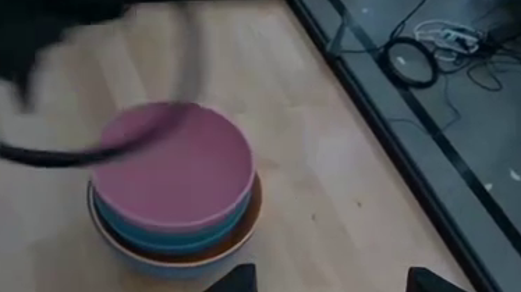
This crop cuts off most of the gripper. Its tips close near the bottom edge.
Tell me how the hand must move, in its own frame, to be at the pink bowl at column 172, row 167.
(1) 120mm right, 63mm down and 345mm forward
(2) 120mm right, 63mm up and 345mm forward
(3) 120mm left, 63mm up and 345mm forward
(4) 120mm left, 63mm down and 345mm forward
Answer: 4
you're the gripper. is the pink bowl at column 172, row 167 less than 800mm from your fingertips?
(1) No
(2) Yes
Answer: 2
